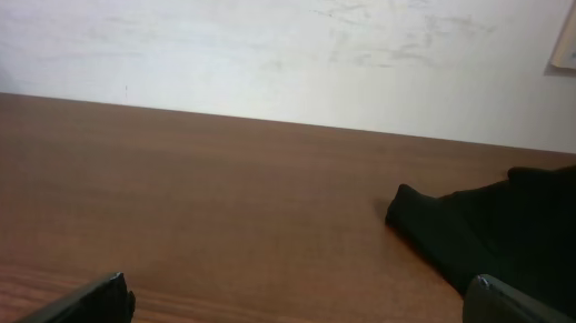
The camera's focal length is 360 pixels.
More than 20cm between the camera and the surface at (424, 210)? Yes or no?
yes
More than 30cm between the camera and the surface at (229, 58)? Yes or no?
yes
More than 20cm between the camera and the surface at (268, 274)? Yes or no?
yes
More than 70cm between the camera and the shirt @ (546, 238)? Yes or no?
no
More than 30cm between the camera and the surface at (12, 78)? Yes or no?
yes
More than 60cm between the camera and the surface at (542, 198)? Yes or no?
no
